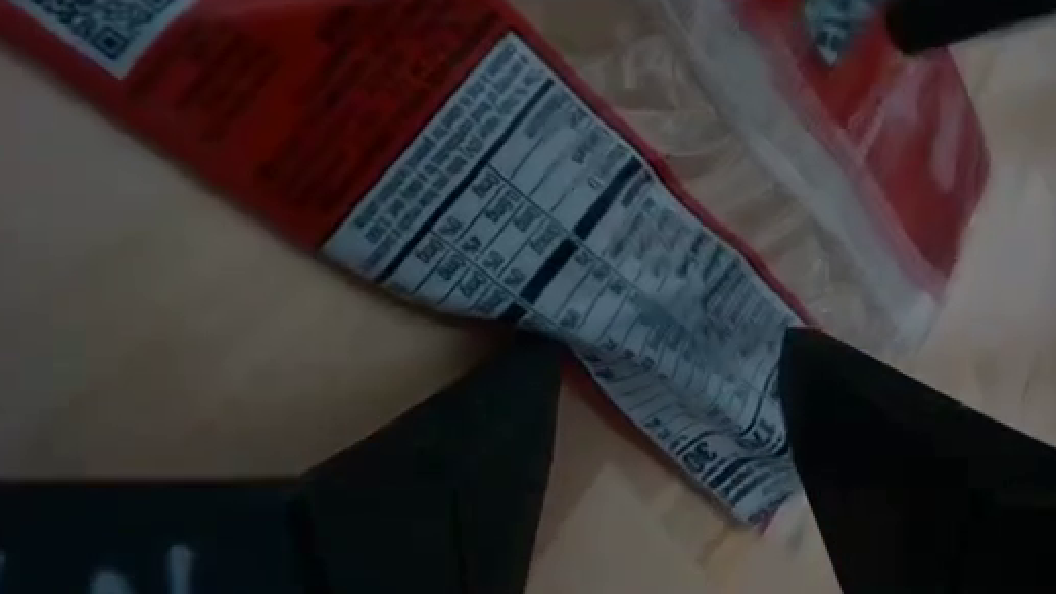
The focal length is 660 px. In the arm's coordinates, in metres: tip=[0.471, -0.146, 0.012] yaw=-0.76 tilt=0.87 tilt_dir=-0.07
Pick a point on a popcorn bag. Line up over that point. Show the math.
Popcorn bag: pixel (619, 150)
Spot straight below the gripper: (671, 356)
Gap right in the image ≈ -0.016 m
Gap up in the image ≈ 0.032 m
Image right, in the arm's axes = (cos(yaw), sin(yaw)) = (cos(-0.76), sin(-0.76)) = (0.725, -0.689)
Image up, in the arm's axes = (-sin(yaw), cos(yaw)) = (0.689, 0.725)
Move = gap right * image right + gap up * image up = -0.016 * (0.725, -0.689) + 0.032 * (0.689, 0.725) = (0.010, 0.034) m
New position = tip + move = (0.471, -0.146) + (0.010, 0.034) = (0.481, -0.112) m
Distance to move = sqrt(0.010^2 + 0.034^2) = 0.035 m
Lined up before moving (within 0.02 m)? 0.035 >= 0.02, so no
